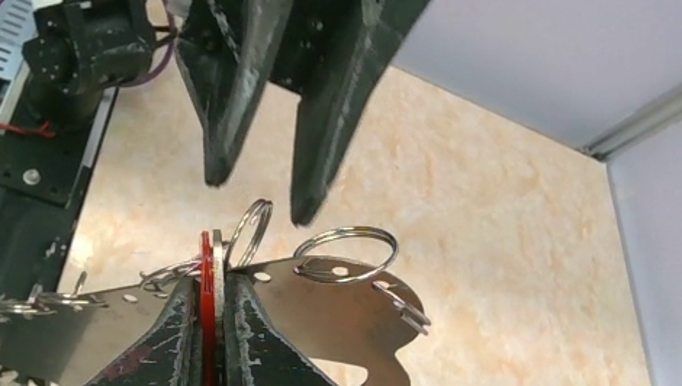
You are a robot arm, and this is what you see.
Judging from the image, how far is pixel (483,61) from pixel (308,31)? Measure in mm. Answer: About 734 mm
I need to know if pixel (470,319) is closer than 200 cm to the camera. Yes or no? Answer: Yes
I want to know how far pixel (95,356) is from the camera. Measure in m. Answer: About 0.175 m
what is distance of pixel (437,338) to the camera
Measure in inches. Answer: About 26.4 in
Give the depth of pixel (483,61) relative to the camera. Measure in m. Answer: About 0.910 m
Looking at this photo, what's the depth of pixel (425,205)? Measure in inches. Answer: About 29.7 in
